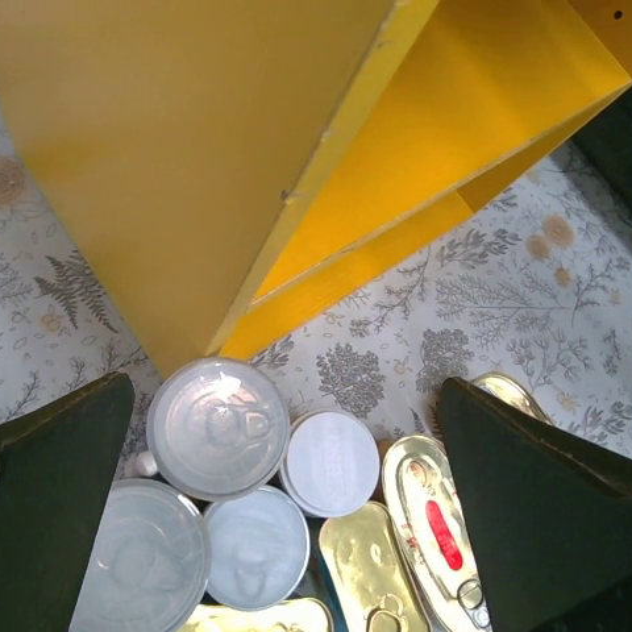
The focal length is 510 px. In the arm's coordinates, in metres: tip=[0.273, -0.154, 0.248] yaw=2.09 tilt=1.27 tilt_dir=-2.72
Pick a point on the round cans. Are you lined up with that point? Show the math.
Round cans: pixel (217, 428)
Going straight down, the gripper lands at: (219, 438)
Gap right in the image: about -0.001 m
Gap up in the image: about 0.005 m
Image right, in the arm's axes = (cos(yaw), sin(yaw)) = (cos(2.09), sin(2.09)) = (-0.496, 0.868)
Image up, in the arm's axes = (-sin(yaw), cos(yaw)) = (-0.868, -0.496)
Move = gap right * image right + gap up * image up = -0.001 * (-0.496, 0.868) + 0.005 * (-0.868, -0.496) = (-0.004, -0.003) m
Target = tip + move = (0.273, -0.154) + (-0.004, -0.003) = (0.269, -0.157) m
Length of the move = sqrt((-0.004)^2 + (-0.003)^2) = 0.005 m
Lined up (within 0.02 m)? 0.005 < 0.02, so yes
